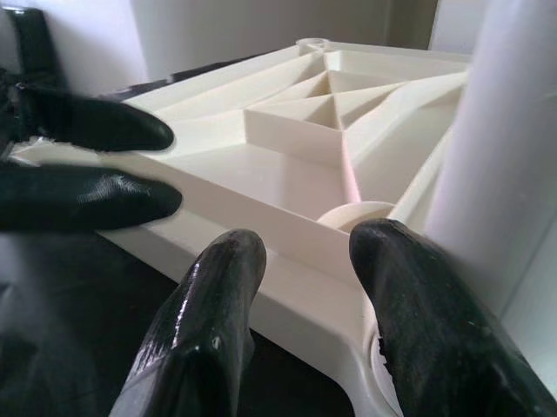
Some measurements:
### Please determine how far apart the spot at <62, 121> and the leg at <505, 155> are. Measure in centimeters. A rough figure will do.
19

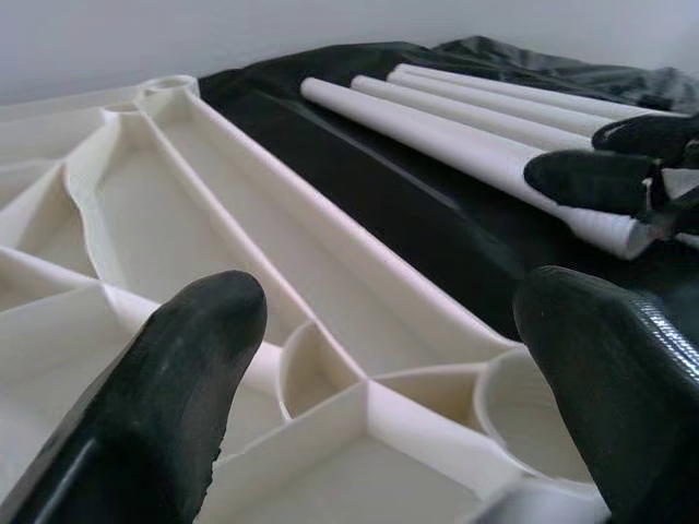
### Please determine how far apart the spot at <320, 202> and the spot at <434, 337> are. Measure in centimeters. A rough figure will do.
13

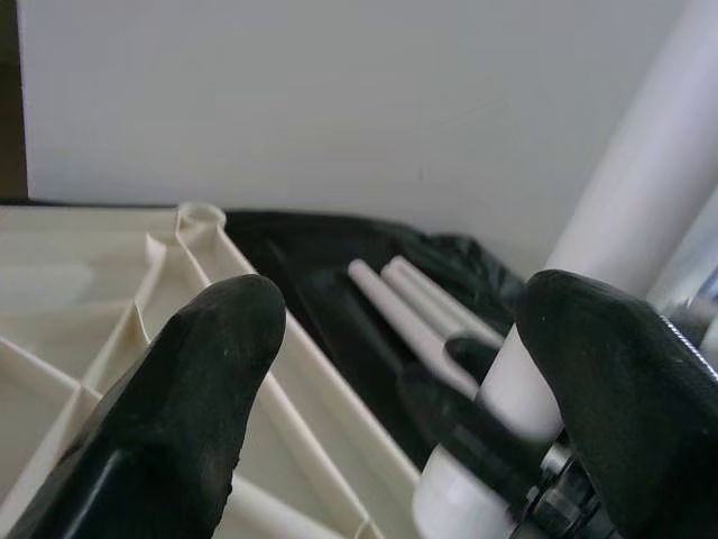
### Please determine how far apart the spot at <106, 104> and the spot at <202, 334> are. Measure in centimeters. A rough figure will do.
53

